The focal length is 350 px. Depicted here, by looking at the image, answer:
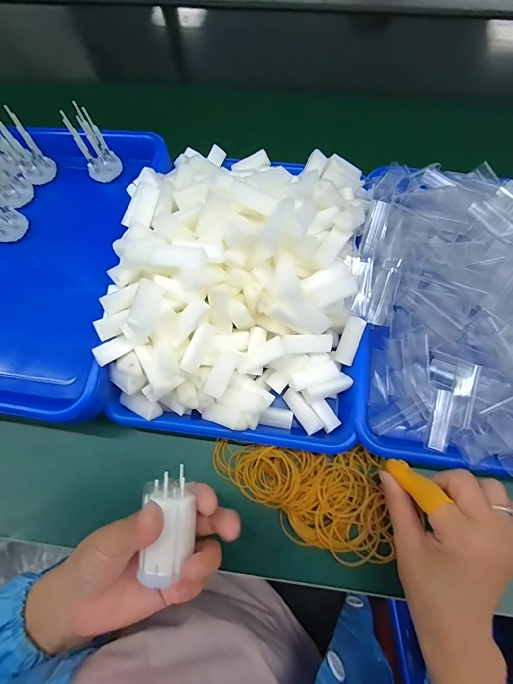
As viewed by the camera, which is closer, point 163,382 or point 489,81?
point 163,382

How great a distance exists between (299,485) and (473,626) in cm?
14.8

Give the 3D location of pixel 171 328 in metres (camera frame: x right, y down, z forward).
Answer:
(-0.075, -0.012, 0.305)

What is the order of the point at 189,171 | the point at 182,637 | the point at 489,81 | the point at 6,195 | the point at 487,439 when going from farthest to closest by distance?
the point at 489,81
the point at 6,195
the point at 189,171
the point at 487,439
the point at 182,637

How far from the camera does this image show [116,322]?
0.300 meters

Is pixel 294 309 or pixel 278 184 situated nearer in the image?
pixel 294 309

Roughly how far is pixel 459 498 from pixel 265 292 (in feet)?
0.730

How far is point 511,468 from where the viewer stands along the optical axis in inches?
11.41

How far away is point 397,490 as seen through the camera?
282 millimetres

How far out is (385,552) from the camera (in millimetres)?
299

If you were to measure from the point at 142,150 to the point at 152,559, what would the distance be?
427 mm

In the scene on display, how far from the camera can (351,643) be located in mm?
334

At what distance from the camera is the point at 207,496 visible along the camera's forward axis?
0.251m

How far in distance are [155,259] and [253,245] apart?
84mm

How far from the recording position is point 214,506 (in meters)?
0.248

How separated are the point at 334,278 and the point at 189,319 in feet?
0.436

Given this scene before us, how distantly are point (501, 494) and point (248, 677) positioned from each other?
23.1cm

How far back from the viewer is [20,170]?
41.4 cm

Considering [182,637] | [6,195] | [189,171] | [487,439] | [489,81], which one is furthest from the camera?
[489,81]

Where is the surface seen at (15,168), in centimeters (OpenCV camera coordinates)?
(-29.5, -21.3, 42.5)

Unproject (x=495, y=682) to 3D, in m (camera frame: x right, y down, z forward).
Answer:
(0.158, 0.226, 0.229)

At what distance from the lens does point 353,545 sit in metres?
0.303

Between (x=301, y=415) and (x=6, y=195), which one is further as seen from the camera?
(x=6, y=195)
